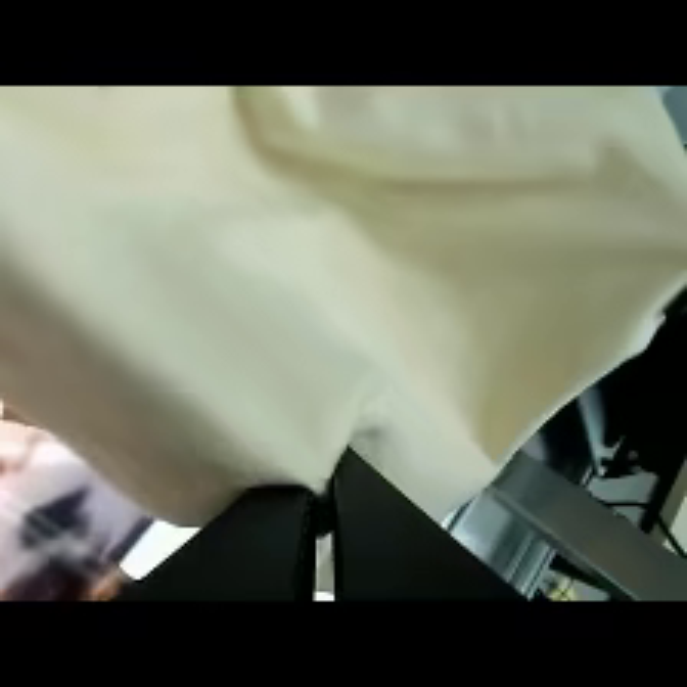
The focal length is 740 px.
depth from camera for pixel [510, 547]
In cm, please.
53.9 centimeters

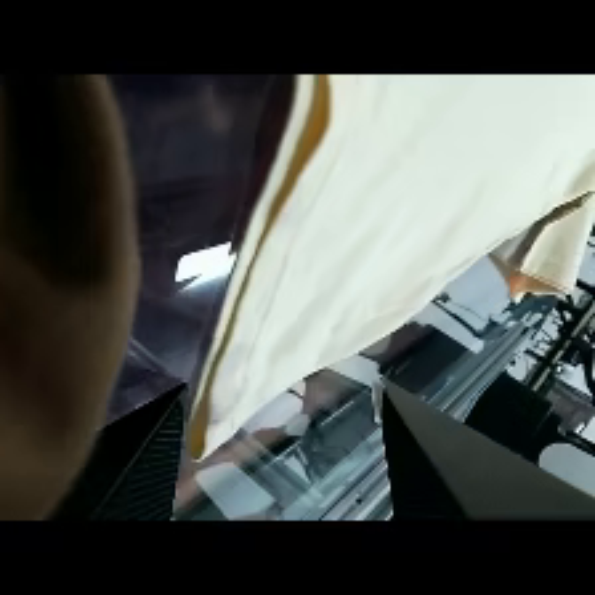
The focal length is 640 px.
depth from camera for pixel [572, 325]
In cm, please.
290.8 centimeters

